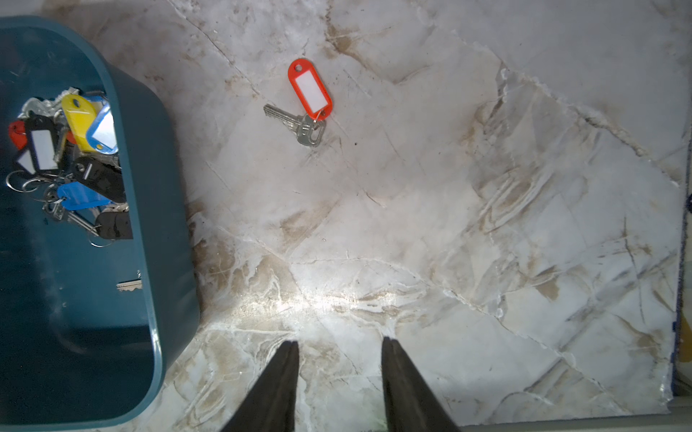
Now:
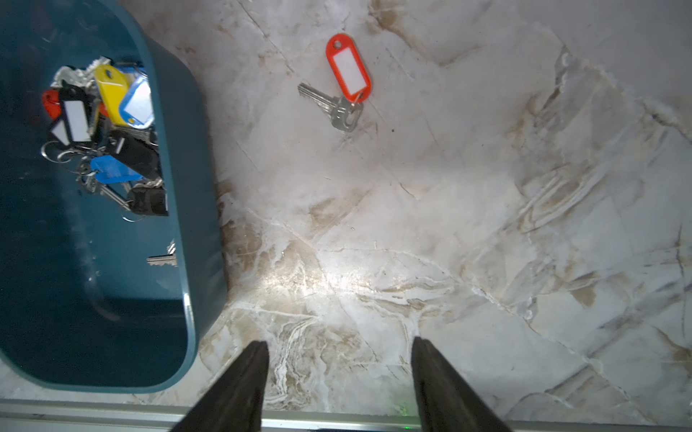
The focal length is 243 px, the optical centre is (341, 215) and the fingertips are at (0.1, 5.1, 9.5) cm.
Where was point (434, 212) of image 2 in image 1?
[400, 219]
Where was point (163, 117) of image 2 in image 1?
[124, 140]
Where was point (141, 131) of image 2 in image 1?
[110, 157]
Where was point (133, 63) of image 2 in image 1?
[100, 91]
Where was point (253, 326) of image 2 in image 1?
[229, 347]
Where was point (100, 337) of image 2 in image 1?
[63, 372]
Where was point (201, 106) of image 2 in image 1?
[170, 130]
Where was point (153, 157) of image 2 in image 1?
[120, 180]
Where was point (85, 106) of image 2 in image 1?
[53, 135]
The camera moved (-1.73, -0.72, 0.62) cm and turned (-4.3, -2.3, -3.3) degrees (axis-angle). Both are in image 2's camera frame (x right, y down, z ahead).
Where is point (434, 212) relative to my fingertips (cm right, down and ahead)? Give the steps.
Match in image 1: (400, 219)
Lens distortion: small
Without the rotation = (400, 219) rotated by (4.3, 2.3, 3.3) degrees = (411, 204)
Shift in x = 411 - 434 = -23 px
Pixels from centre = 411 - 341 = 70 px
Depth = (focal length · move right - pixels from centre · move ahead) / shift = (243 · (-1.73) - 70 · 0.62) / (-23) = (-420.39 - 43.4) / (-23) = -463.79 / (-23) = 20.2 cm
Right of the camera = (x - centre x) · depth / focal length = (434 - 341) · 20.2 / 243 = 7.7 cm
Down from the camera = (y - centre y) · depth / focal length = (212 - 215) · 20.2 / 243 = -0.2 cm
From the fingertips = (right, down, depth) - fingertips = (7.7, -0.2, 20.2) - (0.1, 5.1, 9.5) = (7.6, -5.3, 10.7) cm
Would closing now pinch that exact spot? no
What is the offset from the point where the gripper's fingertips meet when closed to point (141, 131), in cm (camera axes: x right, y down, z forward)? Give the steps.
Match in image 1: (110, 157)
Lens distortion: small
Without the rotation = (110, 157) rotated by (4.3, 2.3, 3.3) degrees = (127, 127)
Shift in x = 127 - 141 = -14 px
Pixels from centre = 127 - 341 = -214 px
Depth = (focal length · move right - pixels from centre · move ahead) / shift = (243 · (-1.73) - (-214) · 0.62) / (-14) = (-420.39 - (-132.68)) / (-14) = -287.71 / (-14) = 20.6 cm
Right of the camera ≈ -17.0 cm
Down from the camera ≈ -6.6 cm
From the fingertips = (right, down, depth) - fingertips = (-17.0, -6.6, 20.6) - (0.1, 5.1, 9.5) = (-17.1, -11.7, 11.1) cm
Would closing now pinch that exact spot? no
